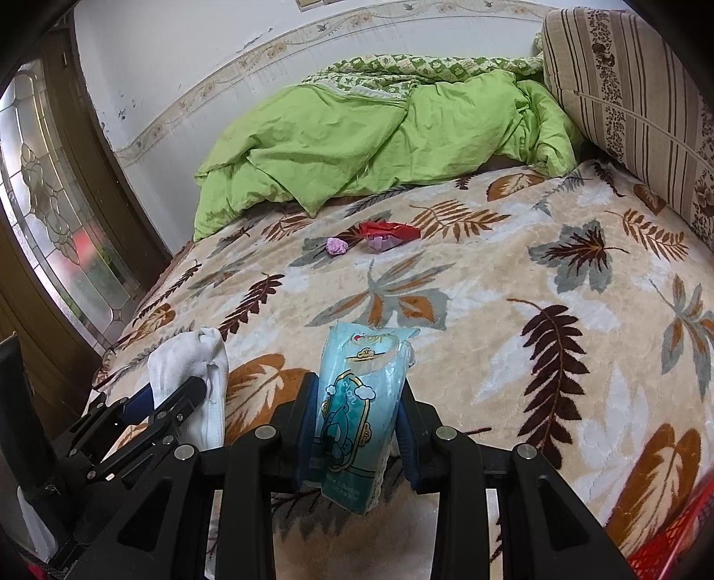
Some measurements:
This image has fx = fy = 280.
Question: How far does the camera sit from pixel [182, 269]?
Answer: ~0.643 m

Question: how far past the pale teal tissue pack near [362, 411] is the leaf-print blanket near [513, 286], depth-wise
Answer: ~0.155 m

Question: Kindly provide the distance between pixel [222, 138] and the pale teal tissue pack near [362, 411].
Answer: ~0.901 m

Question: Range to pixel [222, 138]?
Answer: ~0.664 m

Question: Depth reading at pixel [531, 435]?
Answer: ~0.140 m

